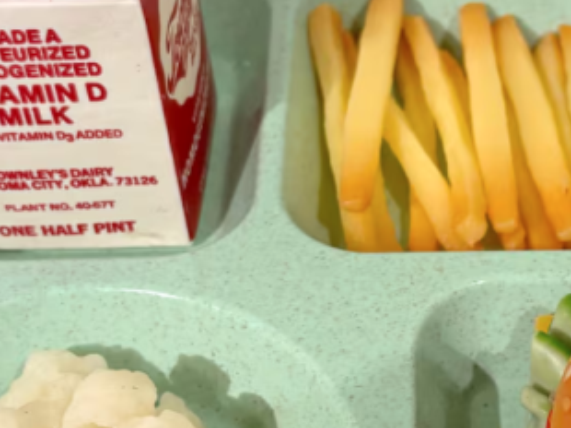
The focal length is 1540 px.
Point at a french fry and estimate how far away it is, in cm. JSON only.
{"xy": [336, 111], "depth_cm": 38.0}
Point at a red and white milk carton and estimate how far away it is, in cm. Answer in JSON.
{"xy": [45, 17], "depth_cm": 30.5}
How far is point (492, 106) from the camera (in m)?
0.378
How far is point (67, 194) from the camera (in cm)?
33.5
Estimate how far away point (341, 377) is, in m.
0.323
